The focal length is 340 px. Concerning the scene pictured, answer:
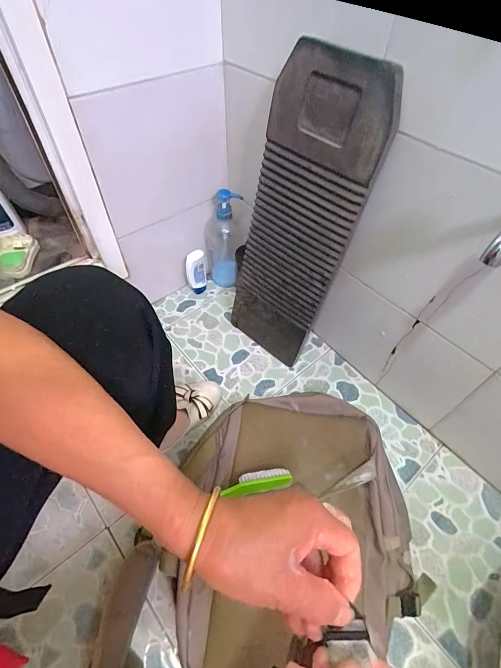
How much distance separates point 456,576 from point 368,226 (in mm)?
596

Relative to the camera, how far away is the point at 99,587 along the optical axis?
1.762 feet

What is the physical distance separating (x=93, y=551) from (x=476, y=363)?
69.5 centimetres

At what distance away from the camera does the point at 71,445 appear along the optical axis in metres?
0.216

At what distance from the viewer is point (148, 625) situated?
1.727 ft

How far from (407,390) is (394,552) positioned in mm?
291

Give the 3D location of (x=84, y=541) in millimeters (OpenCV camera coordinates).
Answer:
(-280, 350, 581)

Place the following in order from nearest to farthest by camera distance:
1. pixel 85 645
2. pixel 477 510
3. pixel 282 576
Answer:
1. pixel 282 576
2. pixel 85 645
3. pixel 477 510

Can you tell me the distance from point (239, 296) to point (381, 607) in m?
0.600

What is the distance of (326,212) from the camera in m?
0.545

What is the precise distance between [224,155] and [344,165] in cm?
46.8

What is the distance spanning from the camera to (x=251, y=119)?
27.84 inches

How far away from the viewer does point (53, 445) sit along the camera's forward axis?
0.219 m

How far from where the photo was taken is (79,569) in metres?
0.560

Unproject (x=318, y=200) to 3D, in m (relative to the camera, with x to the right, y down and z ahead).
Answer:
(0.108, -0.212, 0.548)

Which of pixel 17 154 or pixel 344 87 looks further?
pixel 17 154

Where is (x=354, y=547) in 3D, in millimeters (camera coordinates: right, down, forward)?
(67, 139, 224)

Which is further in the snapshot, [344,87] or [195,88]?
[195,88]

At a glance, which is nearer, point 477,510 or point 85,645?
point 85,645

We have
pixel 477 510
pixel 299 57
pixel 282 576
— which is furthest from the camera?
pixel 477 510

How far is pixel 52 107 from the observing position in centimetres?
56.4

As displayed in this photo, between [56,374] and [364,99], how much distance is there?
464 millimetres

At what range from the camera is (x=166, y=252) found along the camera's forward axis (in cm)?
80.5
